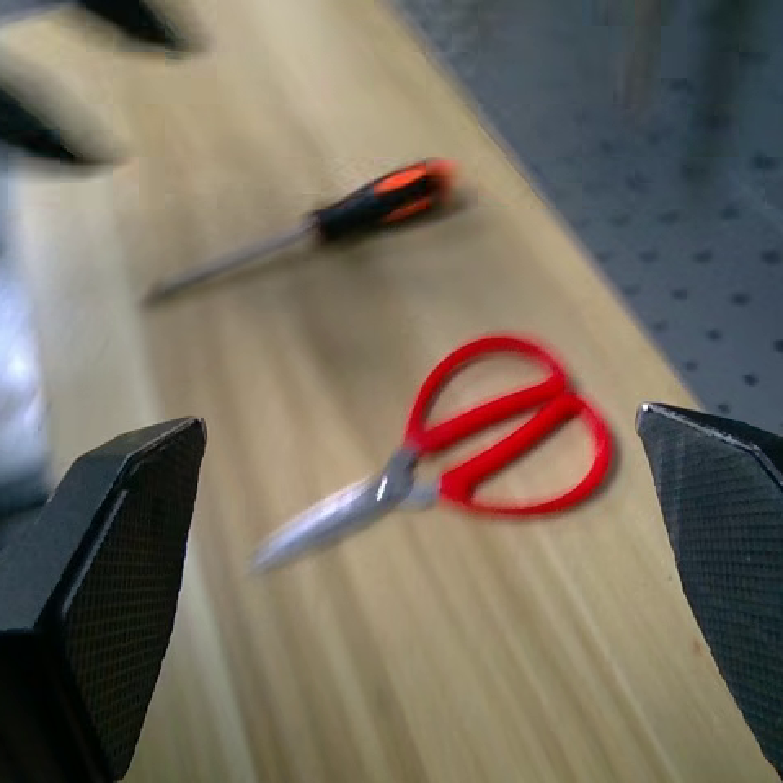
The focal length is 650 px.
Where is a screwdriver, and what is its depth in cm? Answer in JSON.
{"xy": [411, 191], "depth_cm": 35.7}
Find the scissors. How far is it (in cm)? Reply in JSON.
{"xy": [361, 504], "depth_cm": 27.9}
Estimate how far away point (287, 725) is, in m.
0.237
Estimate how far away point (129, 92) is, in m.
0.439
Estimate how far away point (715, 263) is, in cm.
25.9
